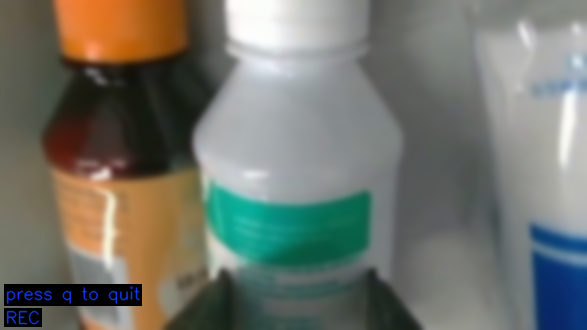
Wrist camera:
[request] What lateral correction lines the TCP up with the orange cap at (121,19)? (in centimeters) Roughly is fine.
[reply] 4 left
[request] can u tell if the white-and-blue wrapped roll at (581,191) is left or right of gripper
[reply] right
